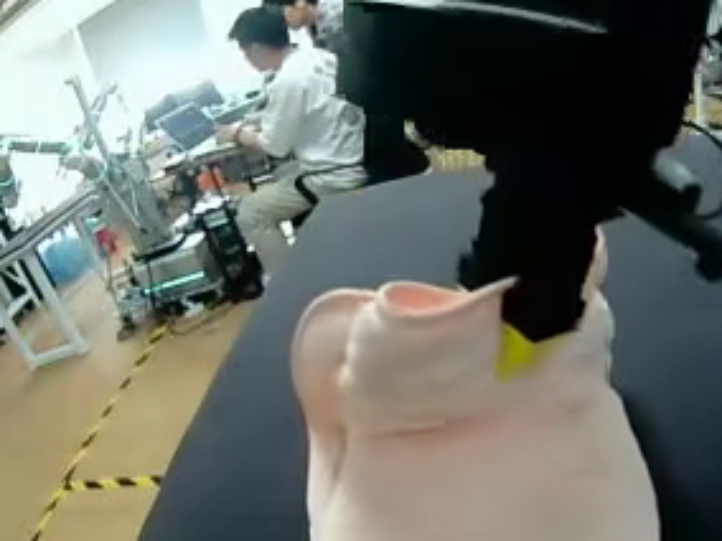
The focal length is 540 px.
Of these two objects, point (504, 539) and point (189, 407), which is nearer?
point (504, 539)

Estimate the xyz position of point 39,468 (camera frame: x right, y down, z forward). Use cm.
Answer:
(-139.1, 74.6, 187.6)

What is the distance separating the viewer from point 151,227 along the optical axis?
2.778 meters

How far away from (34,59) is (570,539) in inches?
221.38

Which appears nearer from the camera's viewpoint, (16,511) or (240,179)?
(16,511)

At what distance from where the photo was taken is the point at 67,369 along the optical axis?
2.640 metres

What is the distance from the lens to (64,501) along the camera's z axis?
5.330 ft

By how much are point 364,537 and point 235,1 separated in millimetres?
5105

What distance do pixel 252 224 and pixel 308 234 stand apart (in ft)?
4.880

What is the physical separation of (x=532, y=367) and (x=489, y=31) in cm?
14.5

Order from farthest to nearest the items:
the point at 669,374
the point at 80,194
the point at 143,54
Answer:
the point at 143,54
the point at 80,194
the point at 669,374

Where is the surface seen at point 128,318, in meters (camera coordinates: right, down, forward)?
(-1.320, 0.221, 2.850)

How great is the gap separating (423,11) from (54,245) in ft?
15.813

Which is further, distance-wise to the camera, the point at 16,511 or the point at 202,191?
the point at 202,191

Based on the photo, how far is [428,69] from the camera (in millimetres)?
133

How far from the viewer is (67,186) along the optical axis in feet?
10.909

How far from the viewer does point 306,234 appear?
77.6 cm

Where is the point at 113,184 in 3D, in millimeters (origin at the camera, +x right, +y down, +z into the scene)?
(-1309, -504, 2631)

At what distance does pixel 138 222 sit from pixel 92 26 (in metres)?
3.210

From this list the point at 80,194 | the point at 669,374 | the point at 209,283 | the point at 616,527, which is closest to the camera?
the point at 616,527

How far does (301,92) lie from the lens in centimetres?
187.1

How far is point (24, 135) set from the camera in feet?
7.130

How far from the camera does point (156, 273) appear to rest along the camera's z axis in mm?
2648
